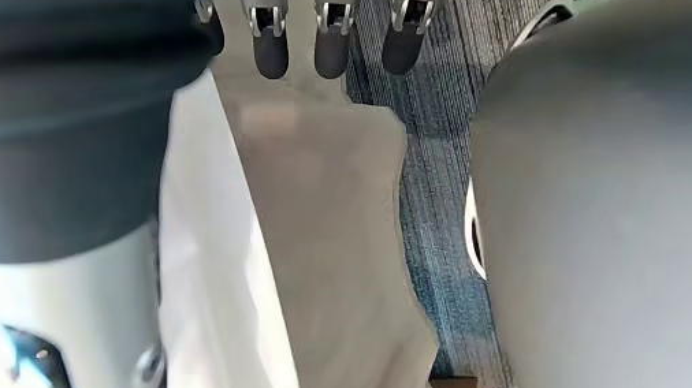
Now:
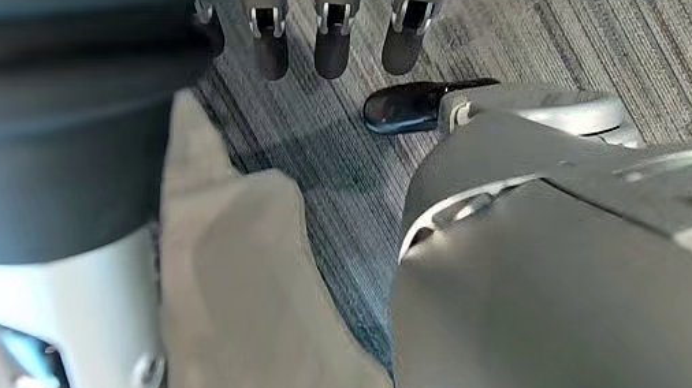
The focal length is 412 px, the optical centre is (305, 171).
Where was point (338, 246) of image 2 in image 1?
[416, 206]
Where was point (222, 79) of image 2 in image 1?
hidden
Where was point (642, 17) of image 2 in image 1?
out of view
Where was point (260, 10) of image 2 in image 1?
on the gripper
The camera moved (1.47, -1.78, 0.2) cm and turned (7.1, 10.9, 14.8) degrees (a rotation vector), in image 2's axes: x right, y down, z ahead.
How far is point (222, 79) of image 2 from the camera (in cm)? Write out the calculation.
In image 1: hidden, so can't triangulate
Depth by eye ≈ 64.6 cm
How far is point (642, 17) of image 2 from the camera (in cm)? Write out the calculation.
In image 1: out of view, so can't triangulate
Depth by eye ≈ 54.2 cm
